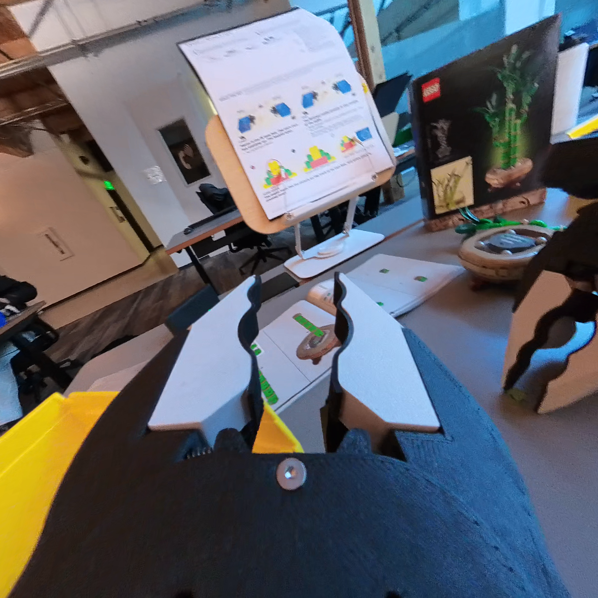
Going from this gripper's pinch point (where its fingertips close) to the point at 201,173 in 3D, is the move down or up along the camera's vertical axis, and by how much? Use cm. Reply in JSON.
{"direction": "up", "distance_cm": 196.1}

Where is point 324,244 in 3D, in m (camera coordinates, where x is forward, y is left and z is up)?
(0.673, -0.067, 0.146)

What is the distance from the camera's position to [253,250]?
12.555 feet

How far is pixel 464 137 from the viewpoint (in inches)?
16.97

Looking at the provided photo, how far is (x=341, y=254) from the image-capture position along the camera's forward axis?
1.933ft

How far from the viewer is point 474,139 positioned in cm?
43.0

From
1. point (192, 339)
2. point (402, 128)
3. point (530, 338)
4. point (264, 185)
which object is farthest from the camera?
point (402, 128)

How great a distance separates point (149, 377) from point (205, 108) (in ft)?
15.709

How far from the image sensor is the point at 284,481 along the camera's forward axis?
0.051 metres

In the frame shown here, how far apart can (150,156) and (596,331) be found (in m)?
4.794

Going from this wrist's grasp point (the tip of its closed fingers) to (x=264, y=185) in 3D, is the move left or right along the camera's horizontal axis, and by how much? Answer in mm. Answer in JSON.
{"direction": "left", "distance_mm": 65}

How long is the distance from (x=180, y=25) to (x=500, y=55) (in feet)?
15.616

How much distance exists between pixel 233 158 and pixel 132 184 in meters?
4.358

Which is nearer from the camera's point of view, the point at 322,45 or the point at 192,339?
the point at 192,339

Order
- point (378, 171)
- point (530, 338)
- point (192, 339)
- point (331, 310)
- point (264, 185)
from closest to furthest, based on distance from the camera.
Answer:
point (192, 339), point (530, 338), point (331, 310), point (264, 185), point (378, 171)

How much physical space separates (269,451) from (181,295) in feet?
11.132

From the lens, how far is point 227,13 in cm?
345.0

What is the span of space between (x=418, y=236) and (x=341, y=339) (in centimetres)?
50.2

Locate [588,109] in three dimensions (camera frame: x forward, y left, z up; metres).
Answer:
(0.834, -0.962, 0.631)

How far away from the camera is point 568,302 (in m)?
0.186

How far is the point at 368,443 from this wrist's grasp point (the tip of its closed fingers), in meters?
0.107

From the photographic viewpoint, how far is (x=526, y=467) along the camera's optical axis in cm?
17.0

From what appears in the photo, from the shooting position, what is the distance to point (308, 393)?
11.35 inches

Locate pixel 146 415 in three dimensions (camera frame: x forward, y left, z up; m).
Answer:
(0.065, 0.039, -0.030)

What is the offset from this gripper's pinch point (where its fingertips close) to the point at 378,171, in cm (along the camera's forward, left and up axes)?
(35.6, -16.2, 24.4)

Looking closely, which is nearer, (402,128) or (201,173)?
(402,128)

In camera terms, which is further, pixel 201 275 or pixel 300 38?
pixel 201 275
